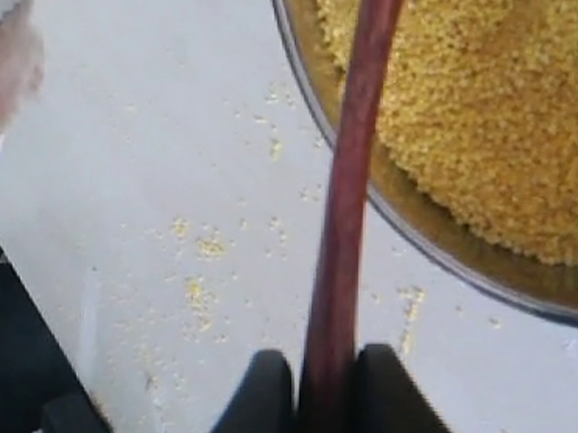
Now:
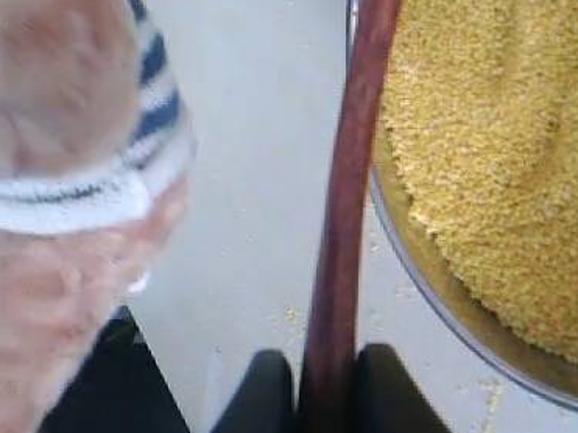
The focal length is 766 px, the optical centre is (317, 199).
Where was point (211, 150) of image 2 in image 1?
[78, 39]
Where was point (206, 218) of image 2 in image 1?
[75, 120]
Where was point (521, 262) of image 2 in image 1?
[482, 145]
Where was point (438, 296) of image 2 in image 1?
[381, 194]
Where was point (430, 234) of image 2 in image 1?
hidden
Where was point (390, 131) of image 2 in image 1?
out of view
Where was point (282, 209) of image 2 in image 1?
[166, 105]
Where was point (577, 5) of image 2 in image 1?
out of view
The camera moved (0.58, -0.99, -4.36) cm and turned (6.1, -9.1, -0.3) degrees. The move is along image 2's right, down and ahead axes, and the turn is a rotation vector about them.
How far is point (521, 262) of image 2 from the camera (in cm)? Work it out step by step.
Same point in image 1: (482, 145)
Lens distortion: small
Corrected for the turn = (482, 145) rotated by (-6.1, 9.1, 0.3) degrees = (615, 227)
Disparity in x = 615 − 521 = 94 px
Pixels from centre = 615 − 317 = 298 px
Depth = (focal length × move right − pixels from centre × move ahead) ÷ disparity = (766 × 0.58 − 298 × (-4.36)) ÷ 94 = (444.28 − (-1299.28)) ÷ 94 = 1743.56 ÷ 94 = 18.5 cm
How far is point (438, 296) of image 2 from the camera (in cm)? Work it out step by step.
Same point in image 1: (381, 194)
Lens distortion: small
Corrected for the turn = (381, 194) rotated by (-6.1, 9.1, 0.3) degrees = (507, 278)
Disparity in x = 507 − 438 = 69 px
Pixels from centre = 507 − 317 = 190 px
Depth = (focal length × move right − pixels from centre × move ahead) ÷ disparity = (766 × 0.58 − 190 × (-4.36)) ÷ 69 = (444.28 − (-828.4)) ÷ 69 = 1272.68 ÷ 69 = 18.4 cm
